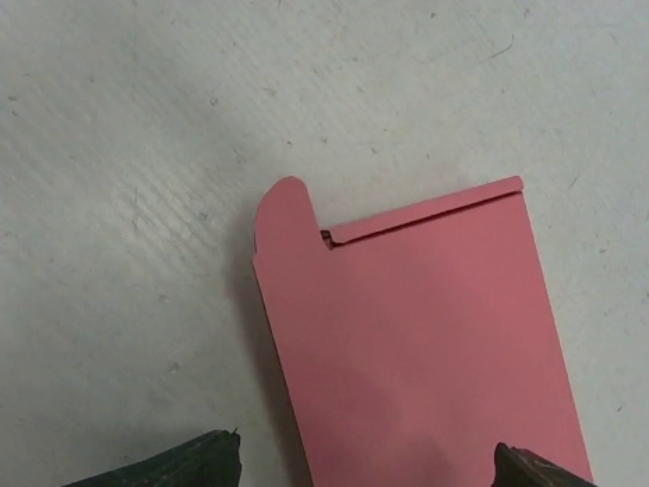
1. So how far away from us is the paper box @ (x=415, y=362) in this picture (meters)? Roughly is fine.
Looks like 0.17 meters.
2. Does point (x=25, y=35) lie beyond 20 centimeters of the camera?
no
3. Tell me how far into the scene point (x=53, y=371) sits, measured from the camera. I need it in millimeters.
It's roughly 157 millimeters from the lens.
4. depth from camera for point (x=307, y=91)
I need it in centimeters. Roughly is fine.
It's roughly 19 centimeters from the lens.
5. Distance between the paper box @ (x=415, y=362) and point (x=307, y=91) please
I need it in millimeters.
approx 98 millimeters
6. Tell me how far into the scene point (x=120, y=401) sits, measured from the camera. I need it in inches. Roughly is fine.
Point (x=120, y=401) sits about 6 inches away.
